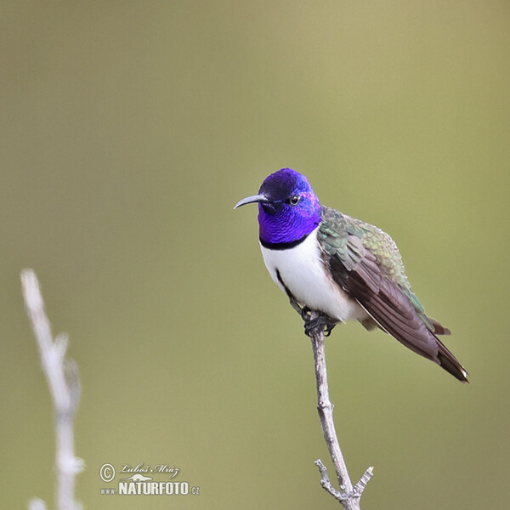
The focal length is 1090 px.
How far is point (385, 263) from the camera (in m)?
0.448
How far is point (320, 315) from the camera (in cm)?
45.2
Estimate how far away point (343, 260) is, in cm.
43.4
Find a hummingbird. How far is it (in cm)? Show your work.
Location: (341, 269)
Opposite edges: (252, 195), (467, 379)
Size in the image = √((467 − 252)² + (379 − 195)²) = 283 px
Real size ≈ 11.3 cm
Depth = focal length × real size / size in the image = 1090 × 11.3 / 283 = 43.5 cm
